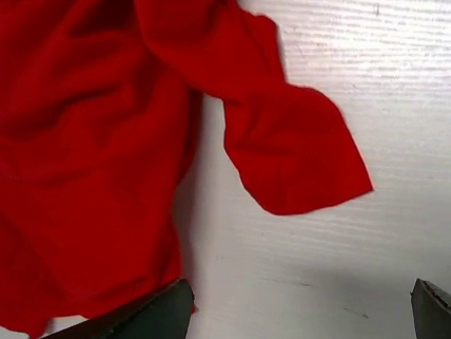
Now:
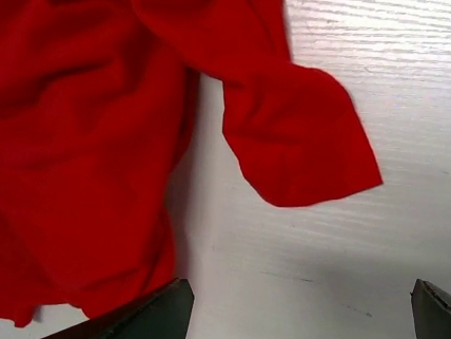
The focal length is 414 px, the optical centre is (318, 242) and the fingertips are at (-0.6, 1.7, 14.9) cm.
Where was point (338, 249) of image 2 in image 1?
[334, 254]
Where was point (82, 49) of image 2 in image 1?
[96, 75]
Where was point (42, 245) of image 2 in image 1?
[56, 258]
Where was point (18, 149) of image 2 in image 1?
[36, 168]
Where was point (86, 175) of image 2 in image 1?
[99, 190]
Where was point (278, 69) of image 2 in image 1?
[273, 88]
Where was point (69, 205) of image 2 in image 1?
[82, 218]
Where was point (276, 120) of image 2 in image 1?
[272, 133]
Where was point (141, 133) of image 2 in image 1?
[150, 149]
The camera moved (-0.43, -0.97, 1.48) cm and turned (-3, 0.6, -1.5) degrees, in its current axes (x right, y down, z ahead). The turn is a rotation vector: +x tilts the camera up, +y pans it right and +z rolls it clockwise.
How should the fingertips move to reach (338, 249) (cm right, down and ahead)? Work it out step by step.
In image 1: (334, 254)
Lens distortion: small
Without the rotation = (334, 254) rotated by (3, -0.6, 1.5) degrees = (330, 233)
Shift in y = 233 - 249 = -16 px
Pixels from centre = 233 - 242 = -9 px
Depth = (focal length * move down - pixels from centre * move ahead) / shift = (414 * (-0.97) - (-9) * 1.48) / (-16) = (-401.58 - (-13.32)) / (-16) = -388.26 / (-16) = 24.3 cm
Right of the camera = (x - centre x) * depth / focal length = (338 - 318) * 24.3 / 414 = 1.2 cm
Down from the camera = (y - centre y) * depth / focal length = (249 - 242) * 24.3 / 414 = 0.4 cm
From the fingertips = (right, down, depth) - fingertips = (1.2, 0.4, 24.3) - (-0.6, 1.7, 14.9) = (1.8, -1.3, 9.4) cm
Between the fingers? no
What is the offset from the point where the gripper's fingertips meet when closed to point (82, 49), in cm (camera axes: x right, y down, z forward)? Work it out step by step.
In image 1: (96, 75)
Lens distortion: small
Without the rotation = (96, 75) rotated by (3, -0.6, 1.5) degrees = (90, 42)
Shift in x = 90 - 82 = 8 px, too small to triangulate
Estimated depth: about 17.8 cm
Right of the camera: about -10.3 cm
Down from the camera: about -8.4 cm
From the fingertips = (right, down, depth) - fingertips = (-10.3, -8.4, 17.8) - (-0.6, 1.7, 14.9) = (-9.7, -10.1, 2.9) cm
Between the fingers? no
